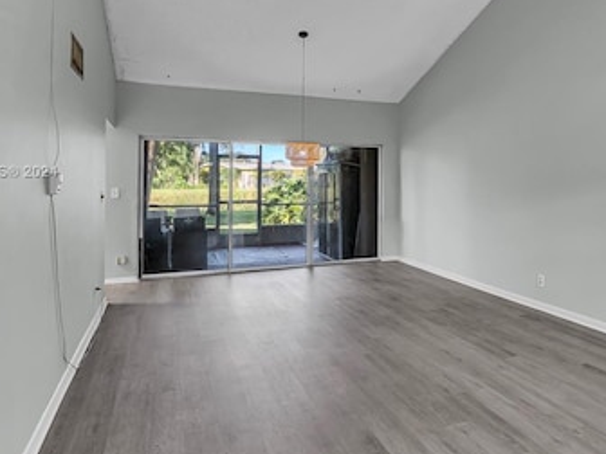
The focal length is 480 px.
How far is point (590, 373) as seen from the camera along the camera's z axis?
3.28 m

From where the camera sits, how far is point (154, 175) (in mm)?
7365

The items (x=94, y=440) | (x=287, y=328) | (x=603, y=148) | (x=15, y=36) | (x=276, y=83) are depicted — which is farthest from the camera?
(x=276, y=83)

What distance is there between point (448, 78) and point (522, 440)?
5.05m

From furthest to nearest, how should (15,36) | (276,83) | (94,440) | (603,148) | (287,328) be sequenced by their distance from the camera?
(276,83) → (287,328) → (603,148) → (94,440) → (15,36)

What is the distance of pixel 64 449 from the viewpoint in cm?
296

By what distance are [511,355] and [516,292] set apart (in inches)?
66.4

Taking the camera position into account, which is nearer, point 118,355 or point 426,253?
point 118,355

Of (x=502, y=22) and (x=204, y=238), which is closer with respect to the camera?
(x=502, y=22)

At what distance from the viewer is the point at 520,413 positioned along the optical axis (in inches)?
112

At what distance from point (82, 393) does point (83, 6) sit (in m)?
2.87

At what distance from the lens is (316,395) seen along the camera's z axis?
10.9ft

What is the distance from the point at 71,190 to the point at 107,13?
280 cm

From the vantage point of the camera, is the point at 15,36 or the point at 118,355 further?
the point at 118,355

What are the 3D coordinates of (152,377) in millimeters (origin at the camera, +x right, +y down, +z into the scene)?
(-1004, 1039, 3845)

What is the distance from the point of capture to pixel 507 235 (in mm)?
5271

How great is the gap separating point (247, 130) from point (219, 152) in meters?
0.53

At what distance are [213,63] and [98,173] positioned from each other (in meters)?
2.45

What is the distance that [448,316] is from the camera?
4884 mm

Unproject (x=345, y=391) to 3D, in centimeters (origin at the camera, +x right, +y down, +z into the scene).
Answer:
(32, 109, 334)

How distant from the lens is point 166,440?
9.67 feet

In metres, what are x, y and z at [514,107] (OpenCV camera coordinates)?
(2.43, -1.37, 5.00)

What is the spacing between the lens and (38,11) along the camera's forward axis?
2709 millimetres
